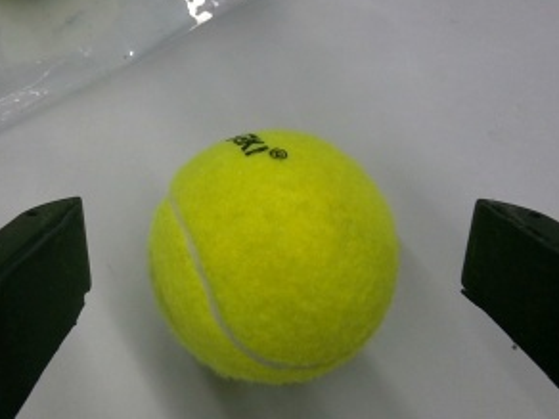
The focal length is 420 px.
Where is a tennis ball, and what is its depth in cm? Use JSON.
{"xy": [272, 261], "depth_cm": 8.4}
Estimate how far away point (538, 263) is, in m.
0.073
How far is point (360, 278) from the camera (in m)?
0.087
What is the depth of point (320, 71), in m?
0.184
